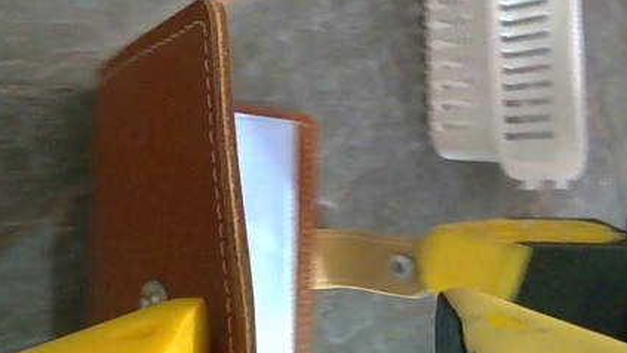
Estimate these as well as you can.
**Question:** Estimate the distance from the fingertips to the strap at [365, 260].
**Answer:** 0.12 metres

